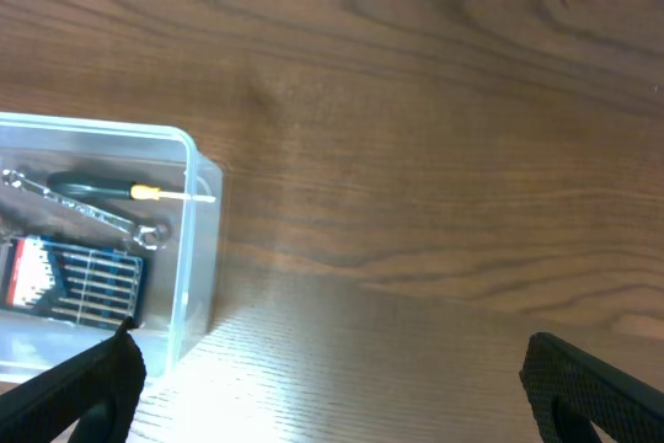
1. Operator check: the container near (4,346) left or right of TCP?
left
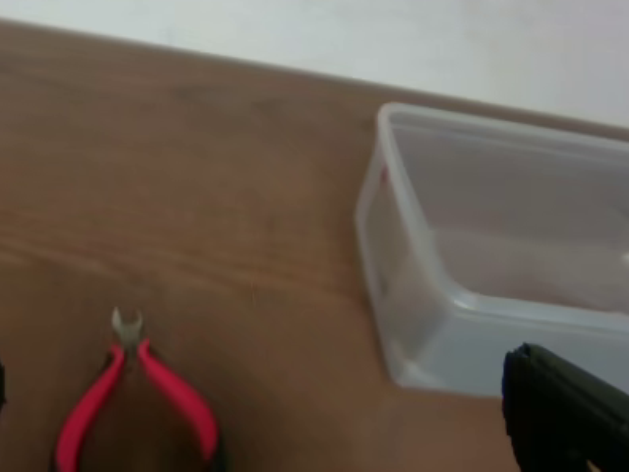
2. Operator check: the container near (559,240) left or right of TCP?
right
